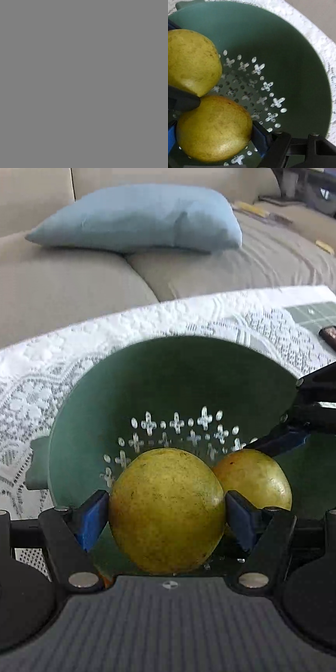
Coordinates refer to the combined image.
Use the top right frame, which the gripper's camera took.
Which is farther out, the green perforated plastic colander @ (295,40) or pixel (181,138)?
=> The green perforated plastic colander @ (295,40)
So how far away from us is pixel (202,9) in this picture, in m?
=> Approximately 0.174 m
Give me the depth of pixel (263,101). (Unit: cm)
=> Approximately 23.1 cm
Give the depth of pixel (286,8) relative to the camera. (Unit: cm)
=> Approximately 34.3 cm
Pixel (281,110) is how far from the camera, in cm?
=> Approximately 22.2 cm
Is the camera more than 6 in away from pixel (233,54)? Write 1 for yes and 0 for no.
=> 1
